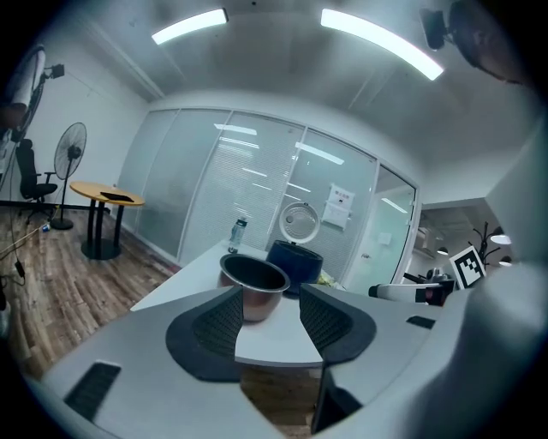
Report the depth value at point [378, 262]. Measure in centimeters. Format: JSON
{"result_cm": 154.4}
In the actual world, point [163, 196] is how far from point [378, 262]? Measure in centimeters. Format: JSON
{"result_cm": 330.5}
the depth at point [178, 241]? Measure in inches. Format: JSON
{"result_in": 61.9}
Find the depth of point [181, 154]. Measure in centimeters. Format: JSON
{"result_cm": 156.7}
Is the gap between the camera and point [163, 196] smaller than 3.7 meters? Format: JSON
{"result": true}
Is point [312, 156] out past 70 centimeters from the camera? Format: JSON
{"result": true}
